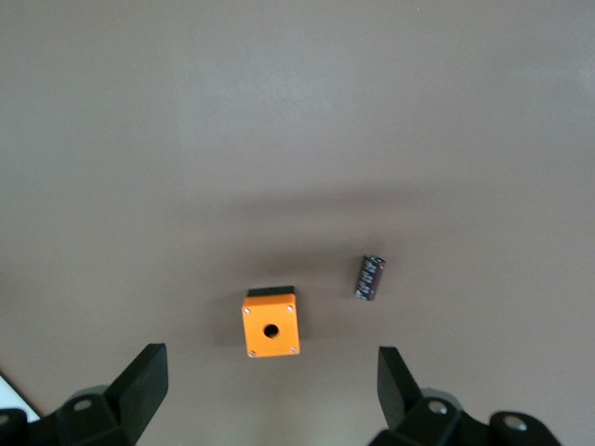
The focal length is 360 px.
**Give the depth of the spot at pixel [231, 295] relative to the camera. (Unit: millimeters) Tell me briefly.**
Roughly 553 millimeters from the viewpoint.

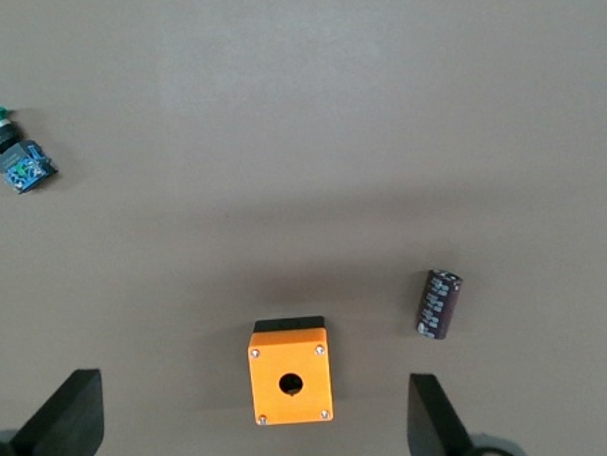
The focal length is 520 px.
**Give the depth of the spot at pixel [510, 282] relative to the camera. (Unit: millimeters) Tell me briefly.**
Roughly 531 millimeters from the viewpoint.

